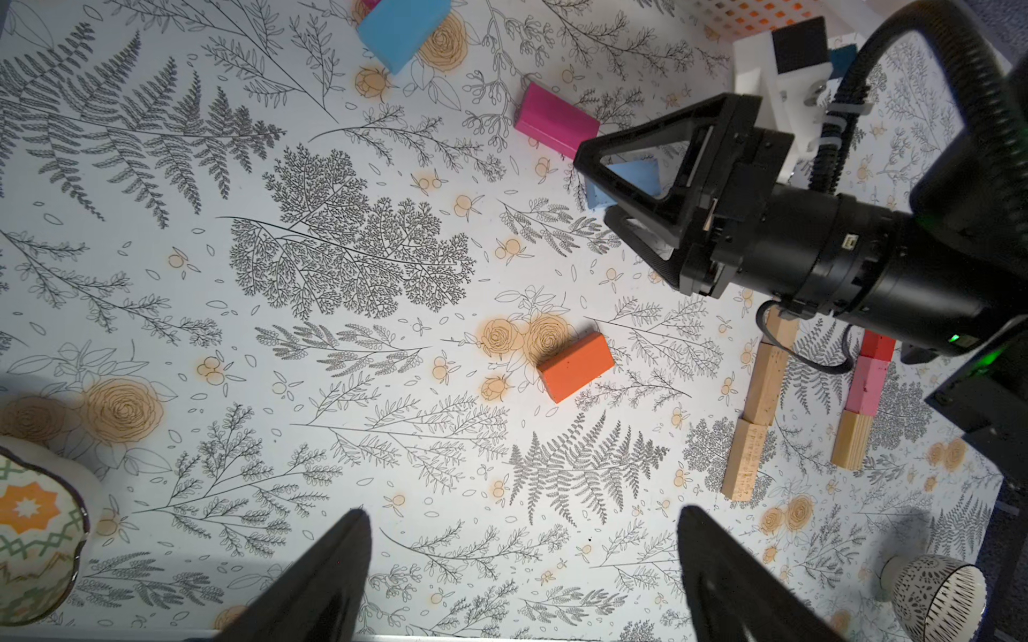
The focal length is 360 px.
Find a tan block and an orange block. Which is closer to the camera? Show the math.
Tan block: at (751, 435), depth ≈ 35.6 cm
Orange block: at (583, 362), depth ≈ 29.4 cm
Compare the depths: 29.4 < 35.6
Closer: orange block
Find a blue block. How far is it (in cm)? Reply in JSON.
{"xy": [401, 23], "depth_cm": 23.1}
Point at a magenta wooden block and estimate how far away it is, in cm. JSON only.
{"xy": [551, 121], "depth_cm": 26.4}
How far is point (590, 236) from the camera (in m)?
0.299
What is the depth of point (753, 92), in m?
0.208
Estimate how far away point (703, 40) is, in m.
0.308
